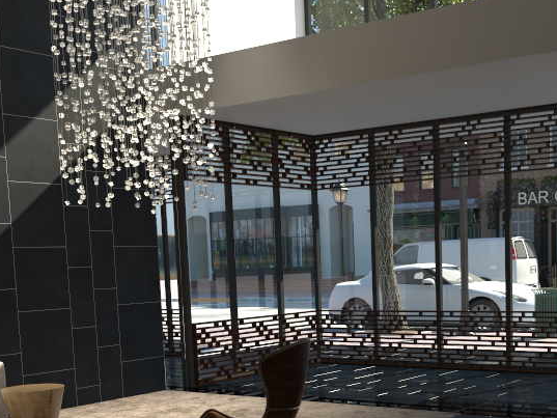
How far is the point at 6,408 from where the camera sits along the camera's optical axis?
18.9ft

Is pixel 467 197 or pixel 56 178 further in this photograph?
pixel 467 197

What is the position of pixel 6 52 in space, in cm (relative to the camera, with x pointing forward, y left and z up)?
(812, 228, 128)

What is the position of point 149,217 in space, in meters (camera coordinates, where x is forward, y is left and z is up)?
(9.20, 1.28, -0.10)

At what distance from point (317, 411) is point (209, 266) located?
282cm

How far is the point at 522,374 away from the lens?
30.3ft

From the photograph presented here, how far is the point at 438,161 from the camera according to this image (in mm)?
10196

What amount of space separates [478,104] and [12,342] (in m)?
5.05

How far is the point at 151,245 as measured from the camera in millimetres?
9195

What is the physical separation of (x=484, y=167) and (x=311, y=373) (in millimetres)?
2992

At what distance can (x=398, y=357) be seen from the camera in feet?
34.0

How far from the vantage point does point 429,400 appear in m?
7.76

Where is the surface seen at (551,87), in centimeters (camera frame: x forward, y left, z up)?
(843, -253, 111)

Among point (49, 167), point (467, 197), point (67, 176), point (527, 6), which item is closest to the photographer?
point (527, 6)

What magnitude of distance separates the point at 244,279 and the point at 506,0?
4.40 metres

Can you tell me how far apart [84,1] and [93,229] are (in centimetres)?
213

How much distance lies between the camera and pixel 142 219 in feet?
29.9

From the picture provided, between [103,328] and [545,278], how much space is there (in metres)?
4.57

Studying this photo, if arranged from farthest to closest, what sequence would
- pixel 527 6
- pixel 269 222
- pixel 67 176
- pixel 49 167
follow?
pixel 269 222
pixel 49 167
pixel 67 176
pixel 527 6

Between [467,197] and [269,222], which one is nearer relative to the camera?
[467,197]

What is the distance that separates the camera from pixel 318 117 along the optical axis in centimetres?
990

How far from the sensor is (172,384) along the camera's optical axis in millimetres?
9243

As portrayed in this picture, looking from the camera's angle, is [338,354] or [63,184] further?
[338,354]
